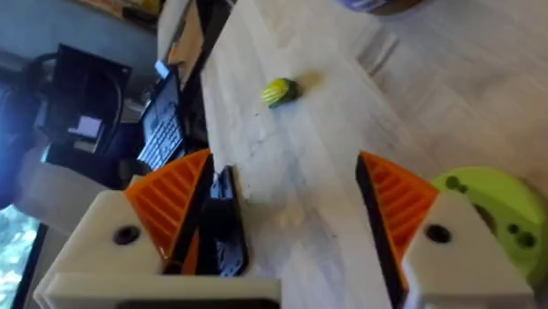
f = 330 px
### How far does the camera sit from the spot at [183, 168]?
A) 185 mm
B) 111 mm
A)

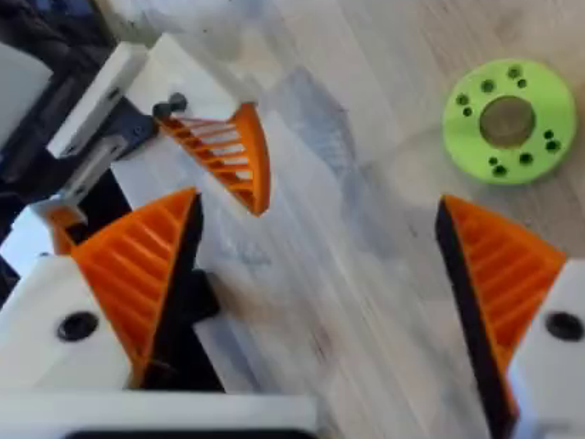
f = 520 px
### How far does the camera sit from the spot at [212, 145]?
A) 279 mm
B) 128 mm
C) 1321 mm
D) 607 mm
A)

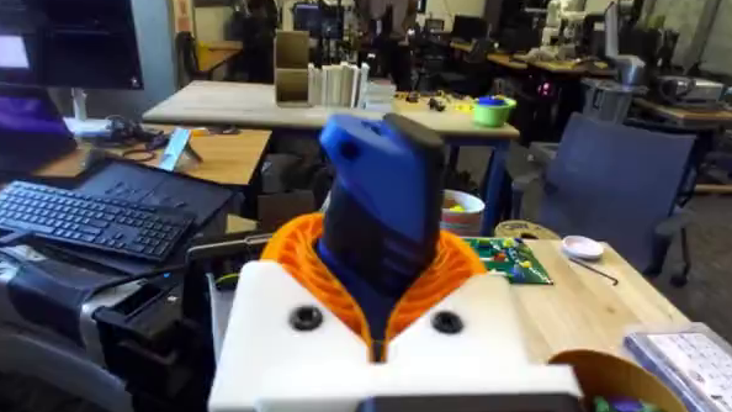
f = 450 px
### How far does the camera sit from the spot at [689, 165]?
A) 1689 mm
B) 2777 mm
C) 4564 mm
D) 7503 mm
A)

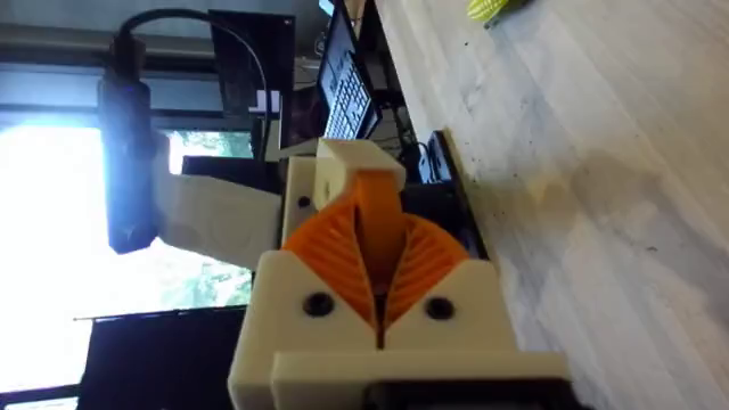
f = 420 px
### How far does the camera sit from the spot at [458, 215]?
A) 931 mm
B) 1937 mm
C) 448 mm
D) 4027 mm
C)

